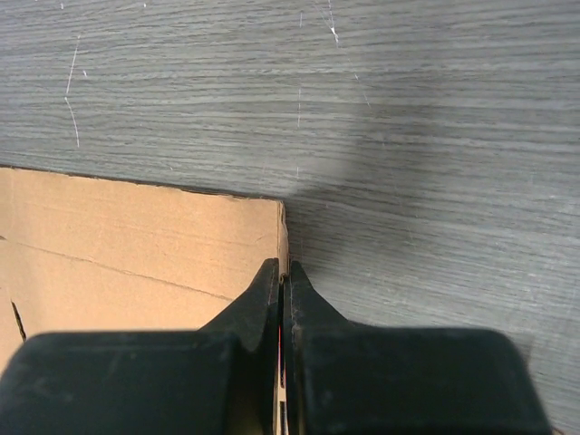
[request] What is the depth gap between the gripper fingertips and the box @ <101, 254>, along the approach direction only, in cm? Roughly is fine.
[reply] About 5 centimeters, forward only.
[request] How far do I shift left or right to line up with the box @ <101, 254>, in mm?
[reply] Just about 120 millimeters left.
